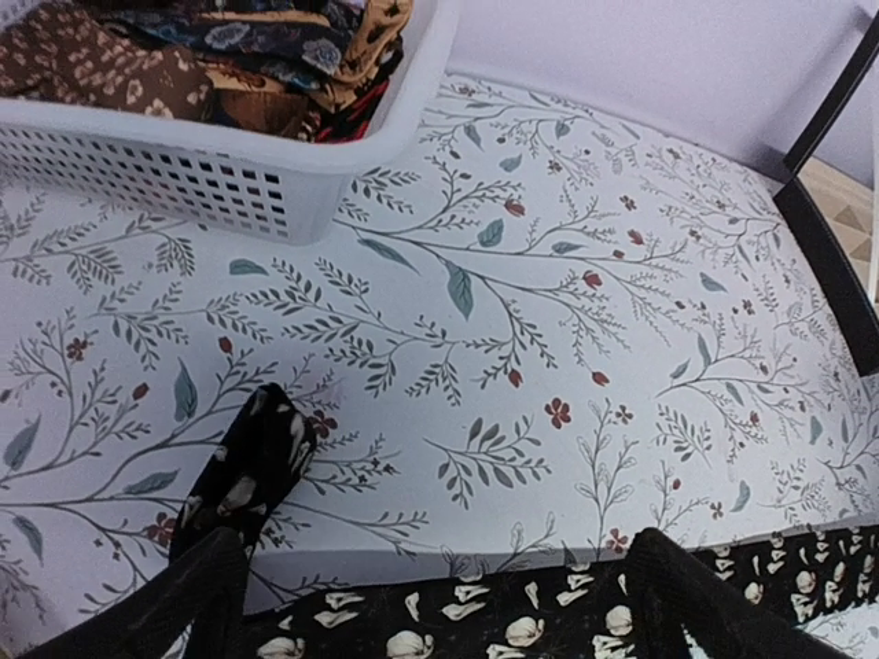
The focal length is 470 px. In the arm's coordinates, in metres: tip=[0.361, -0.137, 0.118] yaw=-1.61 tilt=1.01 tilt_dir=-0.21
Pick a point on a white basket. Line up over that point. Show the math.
White basket: pixel (242, 181)
Where the gripper would land: (370, 566)
Offset right in the picture ~ -0.076 m
Offset up in the picture ~ 0.146 m
Picture right, in the arm's axes = (cos(yaw), sin(yaw)) = (cos(-1.61), sin(-1.61)) = (-0.039, -0.999)
Picture up, in the arm's axes = (-sin(yaw), cos(yaw)) = (0.999, -0.039)
Move = offset right * picture right + offset up * picture up = -0.076 * (-0.039, -0.999) + 0.146 * (0.999, -0.039) = (0.149, 0.070) m
Target = tip + move = (0.361, -0.137) + (0.149, 0.070) = (0.510, -0.067) m
Distance to move = sqrt(0.149**2 + 0.070**2) = 0.165 m
Already lined up (within 0.02 m)? 0.165 >= 0.02, so no
